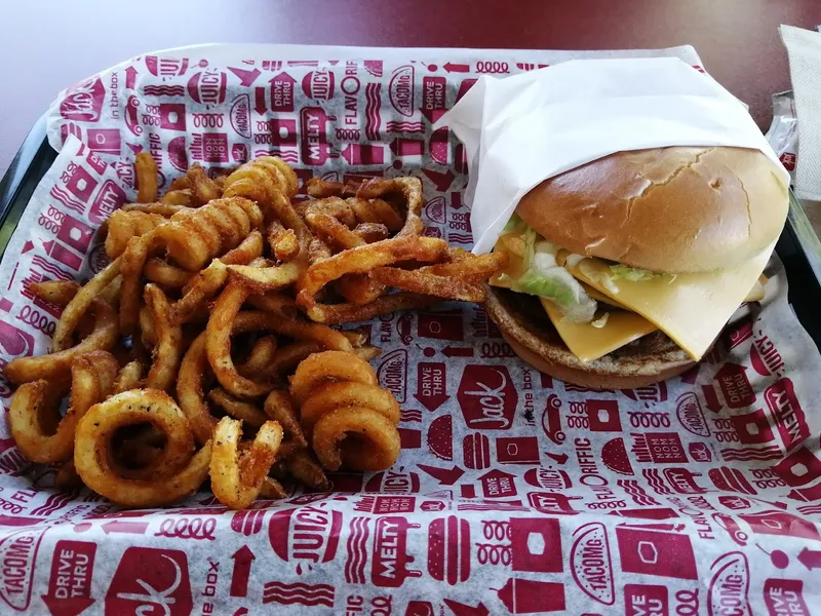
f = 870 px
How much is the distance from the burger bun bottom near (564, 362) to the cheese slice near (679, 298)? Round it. about 5 cm
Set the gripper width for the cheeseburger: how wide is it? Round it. about 9 cm
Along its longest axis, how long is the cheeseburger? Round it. about 13 cm
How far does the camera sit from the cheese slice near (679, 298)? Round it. about 35 cm
